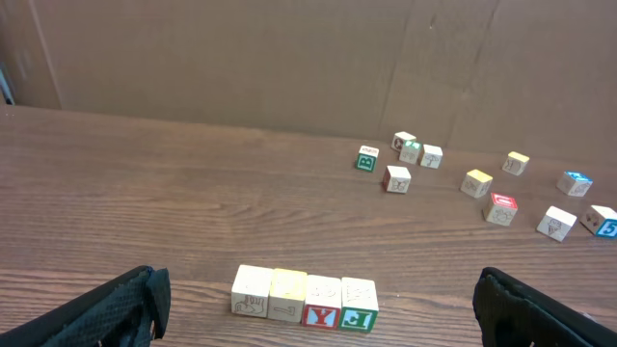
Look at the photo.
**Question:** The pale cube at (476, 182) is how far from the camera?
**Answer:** The depth is 47.4 cm.

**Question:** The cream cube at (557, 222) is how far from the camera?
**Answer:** The depth is 40.4 cm.

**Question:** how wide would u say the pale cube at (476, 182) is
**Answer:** Looks like 3.7 cm.

